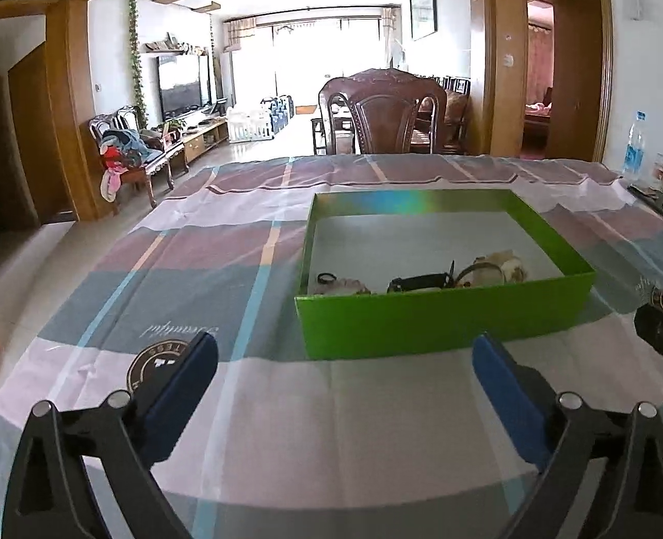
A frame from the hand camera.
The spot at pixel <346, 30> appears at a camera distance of 4346 mm.
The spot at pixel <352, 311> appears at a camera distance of 234 mm.
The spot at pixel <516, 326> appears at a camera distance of 250 mm.
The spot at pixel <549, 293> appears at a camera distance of 227 mm.
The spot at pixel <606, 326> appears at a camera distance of 249 mm.
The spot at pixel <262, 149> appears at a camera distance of 3968 mm.
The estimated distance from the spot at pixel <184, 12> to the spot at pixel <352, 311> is 5388 mm.
